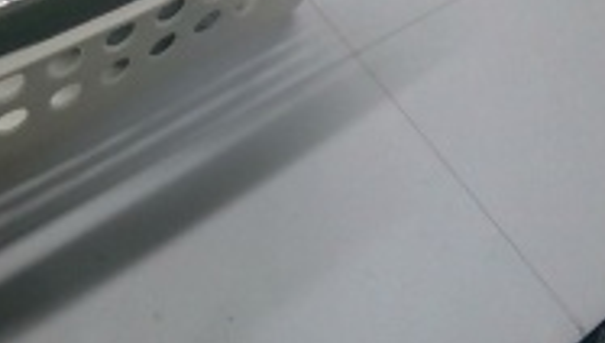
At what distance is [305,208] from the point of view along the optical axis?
198mm

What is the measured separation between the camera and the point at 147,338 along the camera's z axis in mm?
171

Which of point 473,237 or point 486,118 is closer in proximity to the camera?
point 473,237

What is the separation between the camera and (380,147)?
0.214 m

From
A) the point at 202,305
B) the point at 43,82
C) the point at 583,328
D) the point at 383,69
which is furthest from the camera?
the point at 383,69

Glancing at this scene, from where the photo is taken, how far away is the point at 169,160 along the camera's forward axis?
19.3 centimetres

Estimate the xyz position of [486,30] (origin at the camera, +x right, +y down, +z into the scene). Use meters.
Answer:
(0.062, -0.048, 0.247)

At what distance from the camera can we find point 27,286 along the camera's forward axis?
16.8cm

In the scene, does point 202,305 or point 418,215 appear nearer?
point 202,305

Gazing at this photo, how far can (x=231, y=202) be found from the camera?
19.3 cm

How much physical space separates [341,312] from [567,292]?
7.0 cm

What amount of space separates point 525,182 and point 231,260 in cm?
9.7

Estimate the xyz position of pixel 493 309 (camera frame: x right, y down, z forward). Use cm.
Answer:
(5.3, 3.8, 20.1)

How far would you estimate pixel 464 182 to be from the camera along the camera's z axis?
217mm

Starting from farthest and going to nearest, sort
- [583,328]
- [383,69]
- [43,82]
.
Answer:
[383,69], [583,328], [43,82]

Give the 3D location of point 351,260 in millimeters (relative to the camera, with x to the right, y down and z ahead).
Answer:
(13, 25, 195)

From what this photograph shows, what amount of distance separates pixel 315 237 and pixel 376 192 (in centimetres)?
2.5

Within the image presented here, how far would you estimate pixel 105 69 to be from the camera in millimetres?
167

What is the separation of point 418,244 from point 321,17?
0.262 feet

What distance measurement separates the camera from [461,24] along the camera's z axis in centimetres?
24.4

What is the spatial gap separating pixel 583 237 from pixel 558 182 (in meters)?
0.019

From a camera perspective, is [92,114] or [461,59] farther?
[461,59]

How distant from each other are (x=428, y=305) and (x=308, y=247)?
3.6cm
